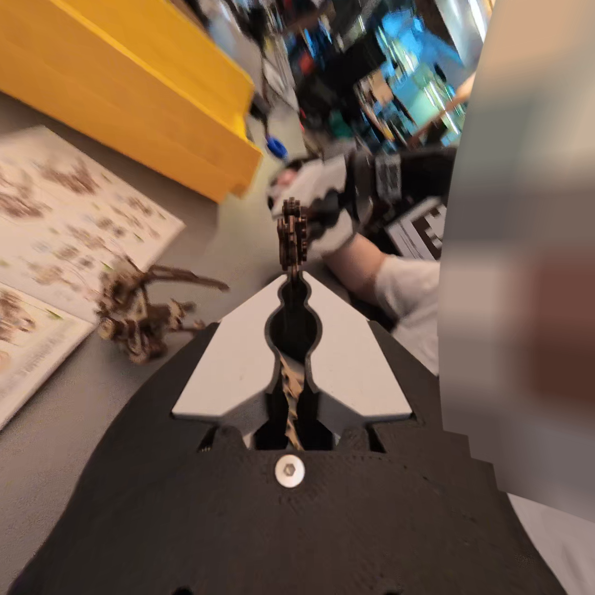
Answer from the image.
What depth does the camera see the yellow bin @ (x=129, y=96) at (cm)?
23.5 centimetres
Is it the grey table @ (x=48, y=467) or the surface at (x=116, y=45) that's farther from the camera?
the surface at (x=116, y=45)
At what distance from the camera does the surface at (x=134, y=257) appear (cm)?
23.3 centimetres
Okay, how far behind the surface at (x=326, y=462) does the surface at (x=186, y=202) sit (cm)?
26.3 centimetres
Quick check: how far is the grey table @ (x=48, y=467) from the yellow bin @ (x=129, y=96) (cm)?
30.1 centimetres
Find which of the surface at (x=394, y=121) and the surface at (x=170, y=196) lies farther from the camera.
the surface at (x=394, y=121)
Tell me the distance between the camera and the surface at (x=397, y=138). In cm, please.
433.0 centimetres
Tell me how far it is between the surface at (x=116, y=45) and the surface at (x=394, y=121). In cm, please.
557.7 centimetres
